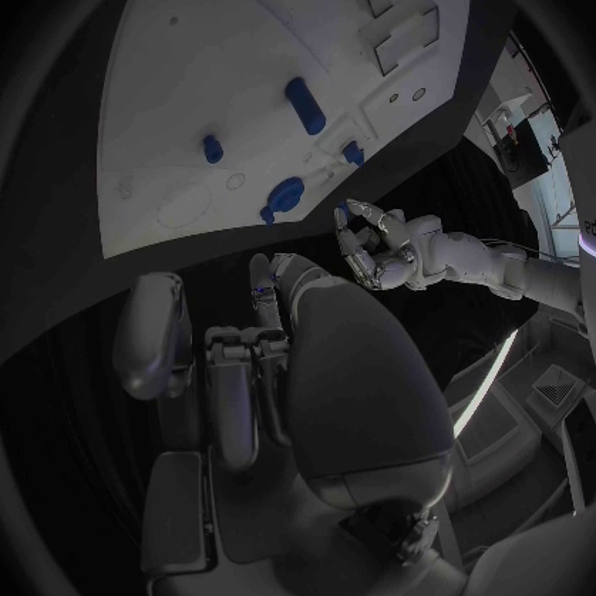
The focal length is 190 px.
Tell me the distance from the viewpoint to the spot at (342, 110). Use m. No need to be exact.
0.17 metres
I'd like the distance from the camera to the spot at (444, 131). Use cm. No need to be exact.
33 centimetres
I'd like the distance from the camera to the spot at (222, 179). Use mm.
183 millimetres
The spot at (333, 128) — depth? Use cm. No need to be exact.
20 centimetres
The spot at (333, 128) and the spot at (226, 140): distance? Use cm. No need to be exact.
13 centimetres
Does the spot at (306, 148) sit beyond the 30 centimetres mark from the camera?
no
